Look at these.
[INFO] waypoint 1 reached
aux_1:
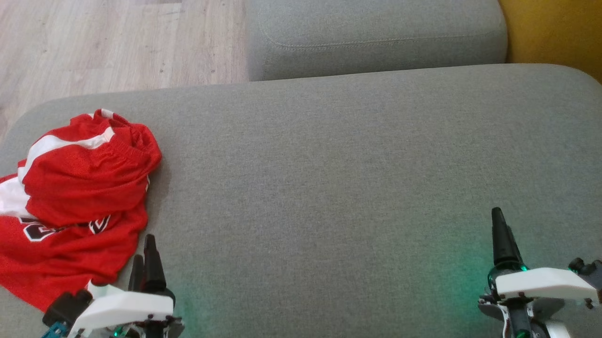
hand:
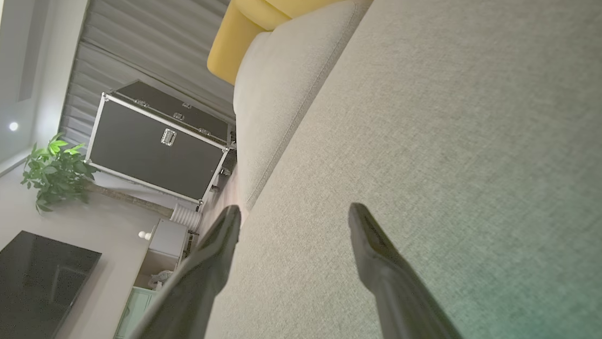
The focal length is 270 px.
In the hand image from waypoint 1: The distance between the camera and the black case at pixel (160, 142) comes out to eight feet.
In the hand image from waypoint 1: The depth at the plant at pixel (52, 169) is eight feet.
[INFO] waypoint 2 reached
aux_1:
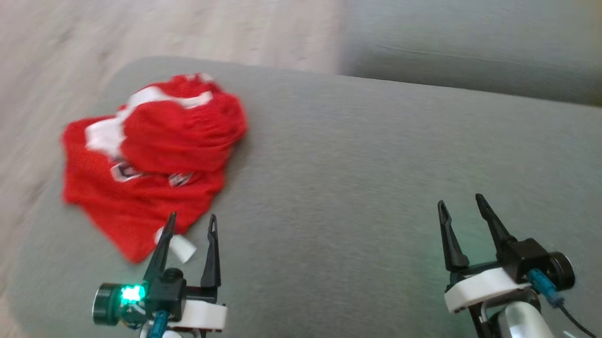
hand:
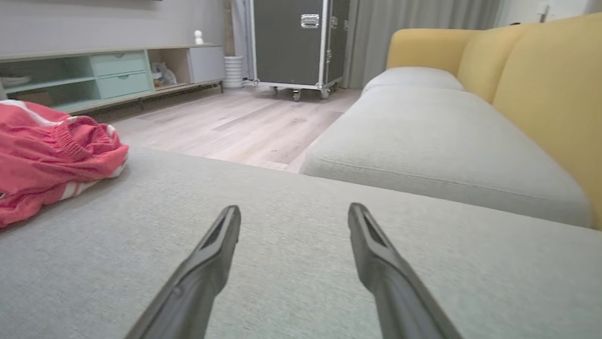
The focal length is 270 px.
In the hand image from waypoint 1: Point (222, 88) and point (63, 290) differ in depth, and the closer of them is point (63, 290).
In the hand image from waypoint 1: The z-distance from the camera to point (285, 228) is one foot.
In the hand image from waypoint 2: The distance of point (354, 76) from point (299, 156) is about eight feet.
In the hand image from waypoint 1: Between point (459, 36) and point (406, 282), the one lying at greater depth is point (459, 36).
